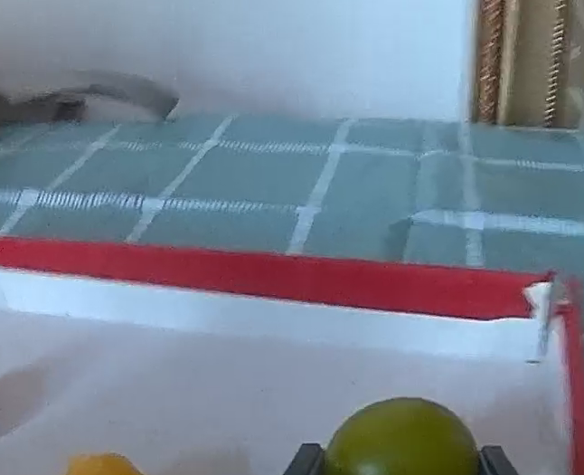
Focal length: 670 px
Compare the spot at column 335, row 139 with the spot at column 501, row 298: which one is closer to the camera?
The spot at column 501, row 298, it seems.
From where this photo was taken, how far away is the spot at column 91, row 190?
The depth is 41.6 centimetres.
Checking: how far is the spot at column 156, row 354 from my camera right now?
That's 25.4 centimetres.
